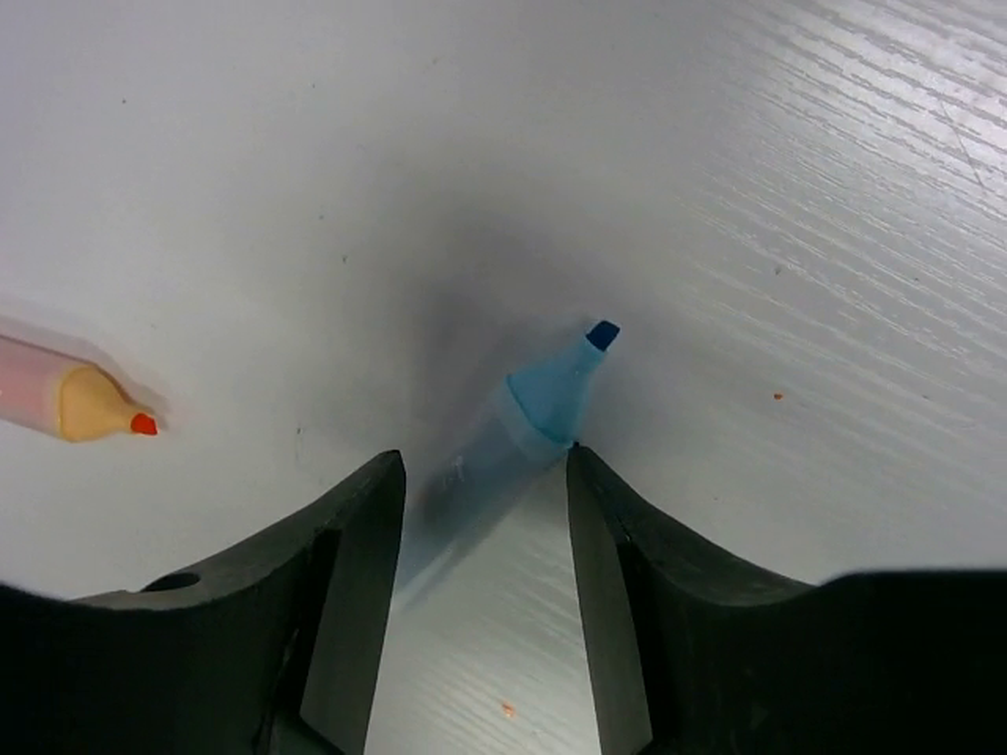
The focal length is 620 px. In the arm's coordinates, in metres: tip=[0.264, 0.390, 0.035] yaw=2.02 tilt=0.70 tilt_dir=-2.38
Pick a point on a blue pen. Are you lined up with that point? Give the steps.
Blue pen: at (529, 431)
Going straight down, the gripper lands at: (493, 452)
Gap right in the image ≈ 0.008 m
Gap up in the image ≈ 0.006 m
Image right, in the arm's axes = (cos(yaw), sin(yaw)) = (cos(2.02), sin(2.02)) = (-0.434, 0.901)
Image up, in the arm's axes = (-sin(yaw), cos(yaw)) = (-0.901, -0.434)
Move = gap right * image right + gap up * image up = 0.008 * (-0.434, 0.901) + 0.006 * (-0.901, -0.434) = (-0.009, 0.005) m
New position = tip + move = (0.264, 0.390) + (-0.009, 0.005) = (0.255, 0.395) m
Length of the move = sqrt((-0.009)^2 + 0.005^2) = 0.010 m
Lined up (within 0.02 m)? 0.010 < 0.02, so yes
